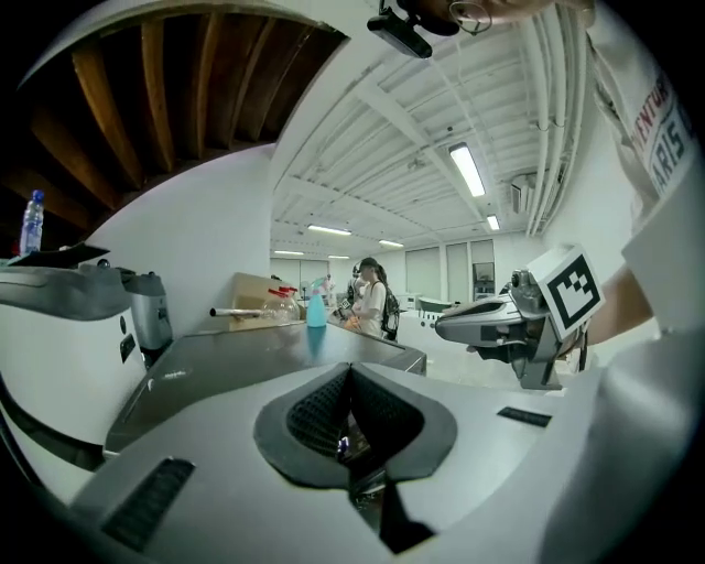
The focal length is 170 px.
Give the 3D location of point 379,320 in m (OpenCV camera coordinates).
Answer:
(0.294, 0.372, 1.575)

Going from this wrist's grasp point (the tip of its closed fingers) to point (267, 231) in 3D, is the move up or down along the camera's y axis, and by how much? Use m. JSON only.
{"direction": "up", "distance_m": 0.583}

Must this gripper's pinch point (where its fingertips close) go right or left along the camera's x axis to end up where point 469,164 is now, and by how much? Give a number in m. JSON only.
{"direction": "right", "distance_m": 1.289}

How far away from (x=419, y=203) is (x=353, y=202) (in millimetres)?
1371

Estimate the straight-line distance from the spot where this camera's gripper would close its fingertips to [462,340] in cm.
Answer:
11.9

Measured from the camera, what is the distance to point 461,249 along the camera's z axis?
14.722ft

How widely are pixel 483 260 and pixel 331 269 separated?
5113 mm

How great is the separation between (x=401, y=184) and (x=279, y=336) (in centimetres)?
288.5

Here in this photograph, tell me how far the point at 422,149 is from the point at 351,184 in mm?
1360

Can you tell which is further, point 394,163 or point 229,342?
point 394,163

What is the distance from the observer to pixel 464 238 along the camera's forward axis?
4402mm

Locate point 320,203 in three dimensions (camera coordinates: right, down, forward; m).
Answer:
(-0.580, -1.568, 3.100)

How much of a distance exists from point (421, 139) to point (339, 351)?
1958mm

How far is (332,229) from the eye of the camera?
384.0 centimetres

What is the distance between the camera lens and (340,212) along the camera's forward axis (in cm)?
354.8

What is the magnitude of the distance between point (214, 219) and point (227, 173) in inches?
18.26

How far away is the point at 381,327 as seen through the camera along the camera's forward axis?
5.242 ft

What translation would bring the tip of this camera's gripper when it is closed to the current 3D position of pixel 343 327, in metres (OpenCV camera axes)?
(-0.031, 0.125, 0.520)

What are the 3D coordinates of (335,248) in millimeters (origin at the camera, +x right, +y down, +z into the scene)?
(-457, -1112, 5429)

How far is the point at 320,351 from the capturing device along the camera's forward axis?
0.41 m

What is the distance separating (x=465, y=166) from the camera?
1379 millimetres

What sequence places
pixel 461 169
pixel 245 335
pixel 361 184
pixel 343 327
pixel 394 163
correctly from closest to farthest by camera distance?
1. pixel 245 335
2. pixel 343 327
3. pixel 461 169
4. pixel 394 163
5. pixel 361 184

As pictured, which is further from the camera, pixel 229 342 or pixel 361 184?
pixel 361 184

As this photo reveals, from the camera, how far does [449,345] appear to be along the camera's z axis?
8.593 ft

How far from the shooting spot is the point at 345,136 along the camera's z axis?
1486 mm

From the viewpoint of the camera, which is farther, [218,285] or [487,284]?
[487,284]

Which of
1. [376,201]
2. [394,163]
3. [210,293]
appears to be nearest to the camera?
[210,293]
